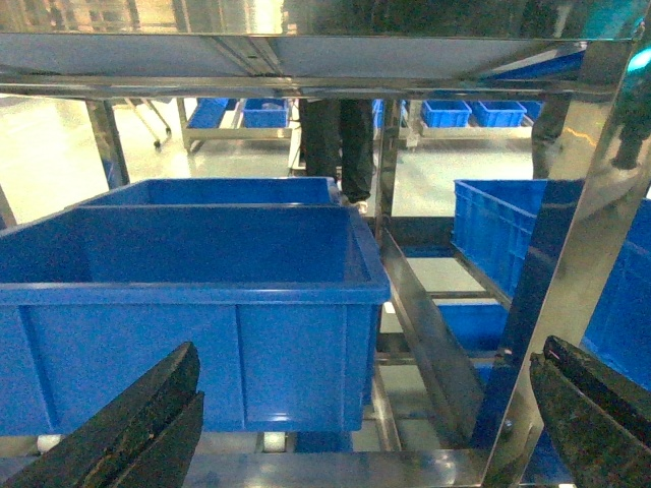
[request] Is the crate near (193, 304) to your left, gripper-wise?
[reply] Yes
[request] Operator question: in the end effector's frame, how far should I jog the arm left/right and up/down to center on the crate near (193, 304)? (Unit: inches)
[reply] You'd move 5.2 inches left and 5.9 inches down.
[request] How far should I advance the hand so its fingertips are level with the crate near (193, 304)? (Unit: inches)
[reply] About 8.4 inches along the axis.
